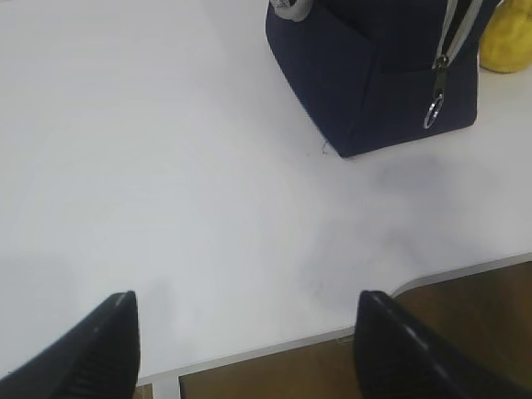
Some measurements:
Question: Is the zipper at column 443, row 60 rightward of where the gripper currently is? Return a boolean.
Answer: True

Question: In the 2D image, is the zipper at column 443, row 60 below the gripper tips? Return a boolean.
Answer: False.

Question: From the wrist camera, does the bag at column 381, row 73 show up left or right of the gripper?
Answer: Right.

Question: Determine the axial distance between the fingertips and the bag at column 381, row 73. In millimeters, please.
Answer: 258 mm.

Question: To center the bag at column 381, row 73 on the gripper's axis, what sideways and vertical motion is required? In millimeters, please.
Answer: Right 105 mm and up 43 mm.

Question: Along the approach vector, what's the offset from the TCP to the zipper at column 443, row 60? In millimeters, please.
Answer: 261 mm.

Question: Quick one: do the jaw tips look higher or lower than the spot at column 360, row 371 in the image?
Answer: Higher.

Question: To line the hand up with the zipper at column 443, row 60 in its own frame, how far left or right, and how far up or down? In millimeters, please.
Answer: Right 151 mm and up 52 mm.

